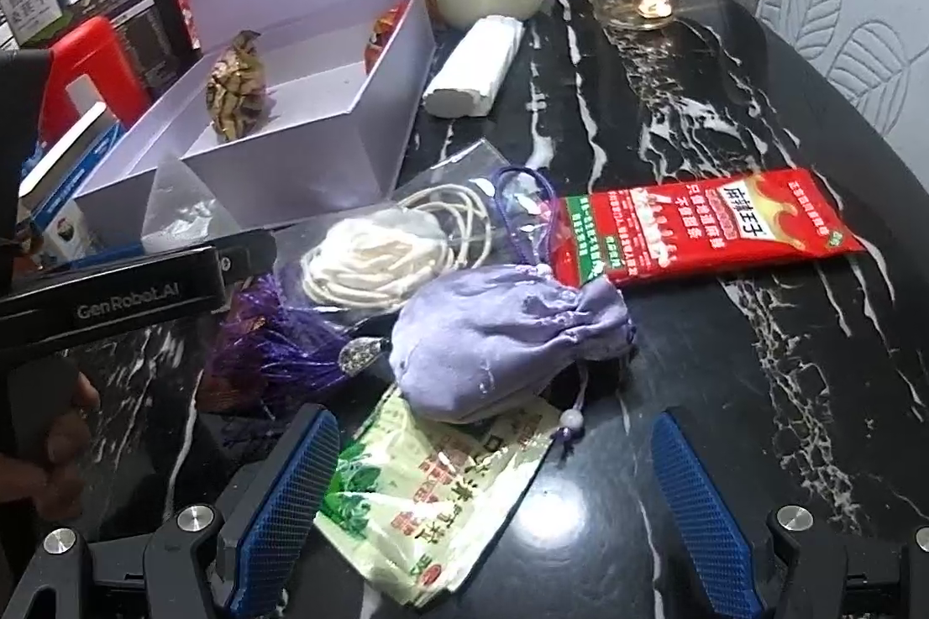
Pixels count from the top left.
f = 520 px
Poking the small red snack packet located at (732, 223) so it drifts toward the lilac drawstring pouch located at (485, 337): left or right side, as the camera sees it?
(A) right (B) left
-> A
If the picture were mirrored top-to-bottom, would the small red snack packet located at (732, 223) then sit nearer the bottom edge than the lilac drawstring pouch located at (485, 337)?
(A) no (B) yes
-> B
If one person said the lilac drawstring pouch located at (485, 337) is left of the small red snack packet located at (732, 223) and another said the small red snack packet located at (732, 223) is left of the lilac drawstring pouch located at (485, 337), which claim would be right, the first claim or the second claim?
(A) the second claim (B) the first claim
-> B
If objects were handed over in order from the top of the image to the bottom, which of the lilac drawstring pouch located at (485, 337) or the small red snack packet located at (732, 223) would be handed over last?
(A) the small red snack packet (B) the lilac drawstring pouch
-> B
